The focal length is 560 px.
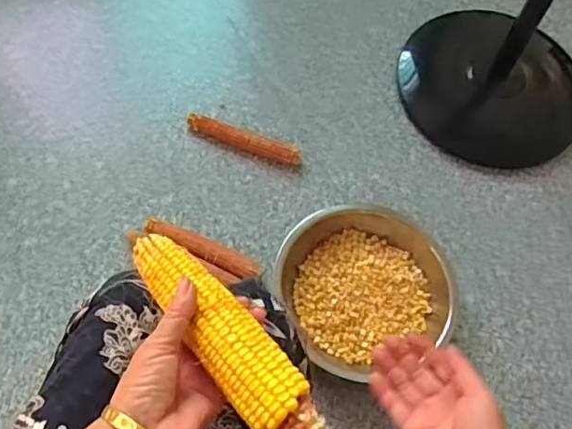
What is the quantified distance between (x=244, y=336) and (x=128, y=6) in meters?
1.022

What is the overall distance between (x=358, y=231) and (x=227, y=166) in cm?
26.9

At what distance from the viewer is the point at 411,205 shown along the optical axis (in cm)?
103.3

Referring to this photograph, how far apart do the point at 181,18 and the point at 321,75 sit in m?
0.332

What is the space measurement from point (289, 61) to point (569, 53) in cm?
60.4

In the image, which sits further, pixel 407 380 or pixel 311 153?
pixel 311 153

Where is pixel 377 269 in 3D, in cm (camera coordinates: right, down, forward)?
(14.9, 9.0, 94.3)

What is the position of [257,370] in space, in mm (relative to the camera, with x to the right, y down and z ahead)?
(-19, 102, 368)

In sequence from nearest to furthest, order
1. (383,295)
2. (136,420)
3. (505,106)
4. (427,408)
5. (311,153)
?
1. (136,420)
2. (427,408)
3. (383,295)
4. (311,153)
5. (505,106)

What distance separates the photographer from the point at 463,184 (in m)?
1.074

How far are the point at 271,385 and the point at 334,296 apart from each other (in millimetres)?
566

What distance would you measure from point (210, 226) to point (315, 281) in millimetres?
207

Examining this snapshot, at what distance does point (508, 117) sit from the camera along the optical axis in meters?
1.366

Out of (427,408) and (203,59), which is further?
(203,59)

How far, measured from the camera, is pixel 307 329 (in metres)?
0.901

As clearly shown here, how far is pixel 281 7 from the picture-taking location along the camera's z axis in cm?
123.3

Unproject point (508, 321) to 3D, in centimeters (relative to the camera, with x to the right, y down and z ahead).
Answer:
(36.4, 17.6, 95.7)

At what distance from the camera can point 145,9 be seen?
1.196m

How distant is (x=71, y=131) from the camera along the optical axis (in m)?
1.037

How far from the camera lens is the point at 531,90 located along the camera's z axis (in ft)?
4.394

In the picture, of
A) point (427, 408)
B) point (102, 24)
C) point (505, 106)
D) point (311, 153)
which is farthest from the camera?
point (505, 106)

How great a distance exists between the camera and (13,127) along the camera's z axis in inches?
40.60

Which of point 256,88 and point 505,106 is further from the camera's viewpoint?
point 505,106
